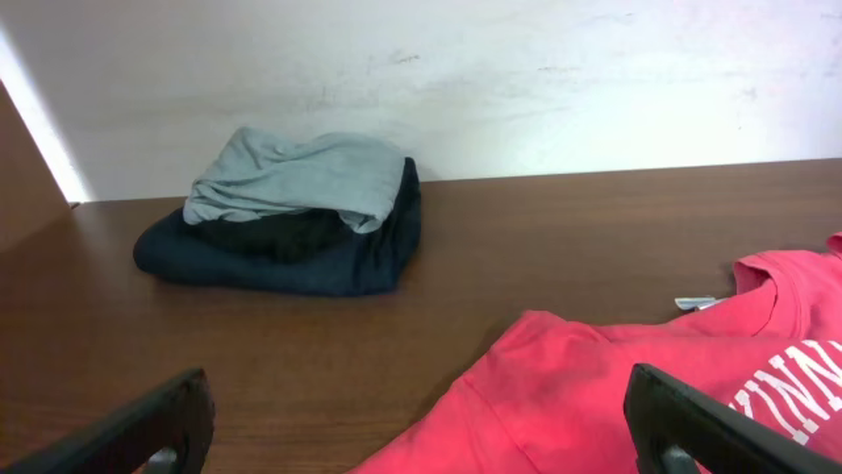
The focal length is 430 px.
left/right shift for the dark blue garment @ column 358, row 269: 6 cm to the left
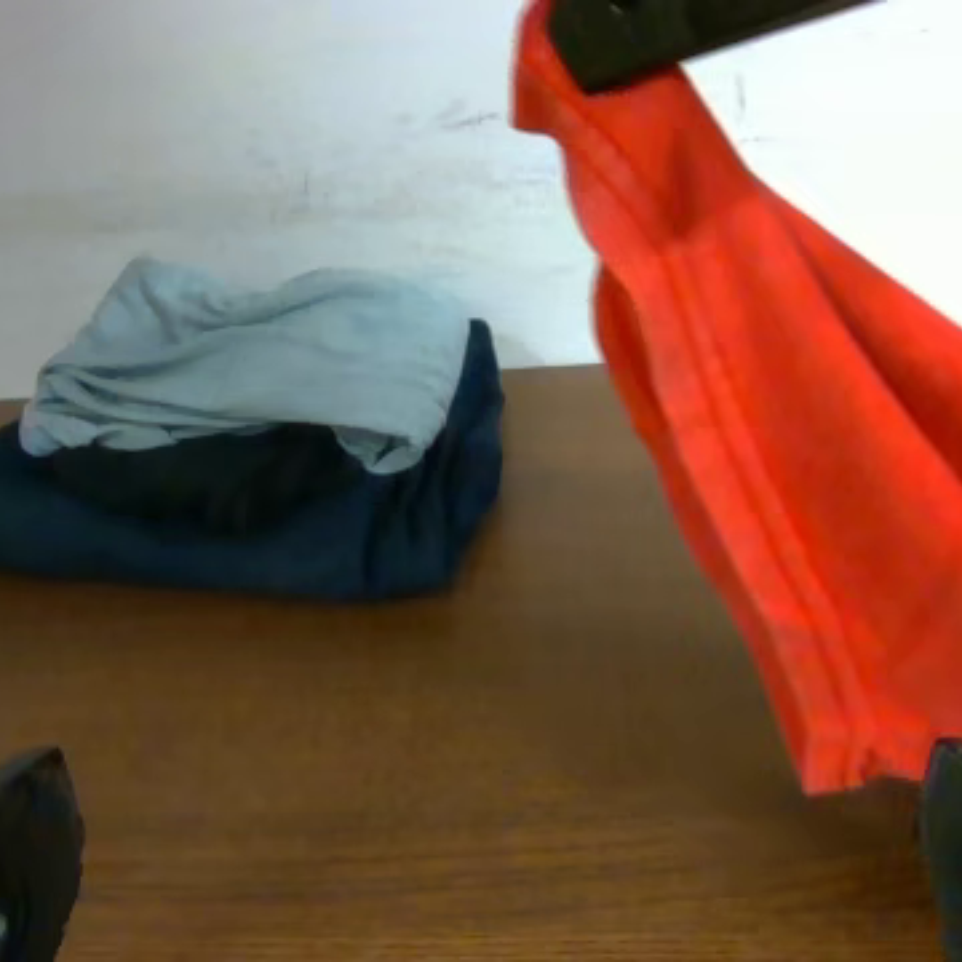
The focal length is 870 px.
left/right shift for the dark blue garment @ column 375, row 543: 6 cm to the left
